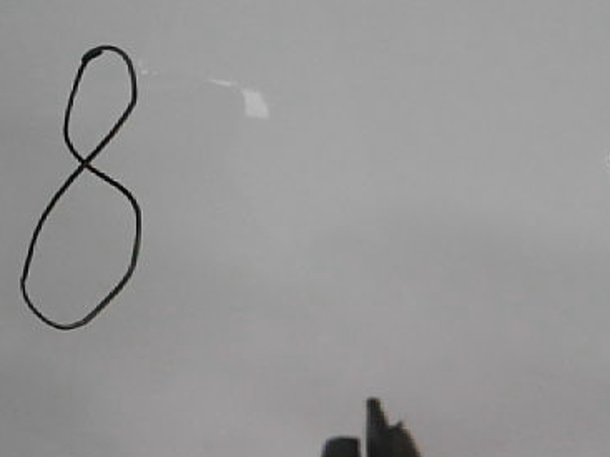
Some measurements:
Find the distance between point (462, 251) and the camera. (Unit: cm) Digits only.
36.6
Need to know if point (100, 286) is further from the camera than point (457, 42). Answer yes or no.
yes
I'd like the distance from the camera to point (97, 338). (Unit: cm) Digits only.
45.0
At what distance from the camera does point (403, 162) appear? (Unit: cm) Digits only.
37.8
distance camera point (341, 432)
(Unit: cm) Digits only.
39.1
Estimate the real-world distance between point (162, 60) and point (462, 251). (Unit: cm) Digits only.
18.5
please estimate depth for point (162, 60)
(Unit: cm) Digits only.
43.1
